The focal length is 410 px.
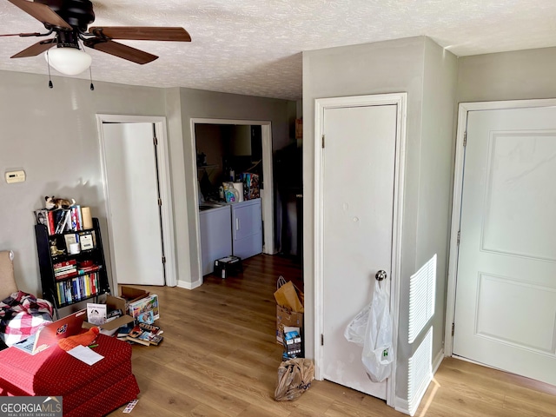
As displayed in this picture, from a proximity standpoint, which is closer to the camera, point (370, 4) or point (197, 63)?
point (370, 4)

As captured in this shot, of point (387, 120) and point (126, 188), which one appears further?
point (126, 188)

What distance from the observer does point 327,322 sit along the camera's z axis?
2.88m

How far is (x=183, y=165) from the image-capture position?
4570 millimetres

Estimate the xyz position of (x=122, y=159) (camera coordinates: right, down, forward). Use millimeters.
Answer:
(-1758, -557, 4613)

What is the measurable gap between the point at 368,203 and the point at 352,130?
0.47 m

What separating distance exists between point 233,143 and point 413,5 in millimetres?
4847

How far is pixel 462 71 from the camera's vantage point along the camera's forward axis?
9.53 feet

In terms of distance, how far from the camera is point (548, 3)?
5.76 feet

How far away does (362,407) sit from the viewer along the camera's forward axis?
8.77 feet

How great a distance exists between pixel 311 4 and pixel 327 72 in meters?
0.84

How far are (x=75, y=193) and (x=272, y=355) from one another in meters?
2.32

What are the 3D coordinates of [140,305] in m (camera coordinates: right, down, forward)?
(-1.28, 0.90, 3.78)

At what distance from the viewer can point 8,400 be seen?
7.79 feet

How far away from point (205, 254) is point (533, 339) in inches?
140

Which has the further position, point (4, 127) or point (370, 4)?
point (4, 127)

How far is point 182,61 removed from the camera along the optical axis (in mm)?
2953

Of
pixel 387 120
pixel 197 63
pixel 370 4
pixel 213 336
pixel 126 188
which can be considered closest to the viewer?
pixel 370 4

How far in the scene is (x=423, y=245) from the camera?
2.62m

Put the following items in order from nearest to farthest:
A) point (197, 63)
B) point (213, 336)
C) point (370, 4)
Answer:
point (370, 4) → point (197, 63) → point (213, 336)

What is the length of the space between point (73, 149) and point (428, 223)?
3121mm

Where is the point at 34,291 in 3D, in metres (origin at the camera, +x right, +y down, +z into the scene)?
(-2.09, 0.71, 3.49)

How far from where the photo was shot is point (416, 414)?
2.60m
